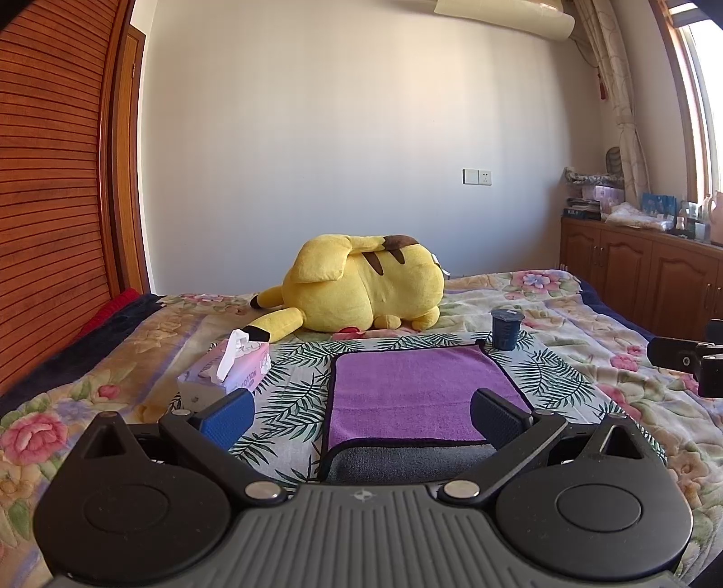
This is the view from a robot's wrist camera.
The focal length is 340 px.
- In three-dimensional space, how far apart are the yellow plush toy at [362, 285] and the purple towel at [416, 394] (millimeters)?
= 340
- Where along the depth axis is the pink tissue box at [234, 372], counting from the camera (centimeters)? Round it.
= 43
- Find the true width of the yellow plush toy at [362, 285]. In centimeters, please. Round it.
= 22
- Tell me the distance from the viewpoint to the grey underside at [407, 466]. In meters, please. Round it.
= 0.31
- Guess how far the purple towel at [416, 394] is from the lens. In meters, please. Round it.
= 0.47
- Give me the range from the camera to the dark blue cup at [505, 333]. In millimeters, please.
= 584
